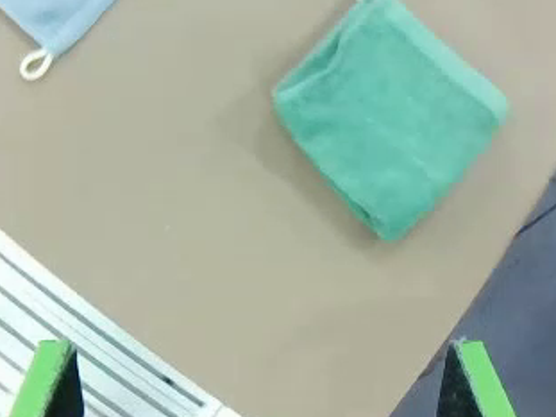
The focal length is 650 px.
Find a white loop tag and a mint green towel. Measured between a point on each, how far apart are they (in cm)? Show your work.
White loop tag: pixel (34, 65), depth ≈ 55.7 cm
Mint green towel: pixel (383, 108), depth ≈ 57.3 cm
Offset in the image plane ≈ 31.7 cm
Depth offset = 57.3 − 55.7 = 1.6 cm
Distance = √(offset in the image plane² + depth offset²) = √(31.7² + 1.6²) = 31.7 cm
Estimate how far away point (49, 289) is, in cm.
67.0
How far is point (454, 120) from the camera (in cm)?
57.7
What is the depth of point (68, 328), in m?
0.670
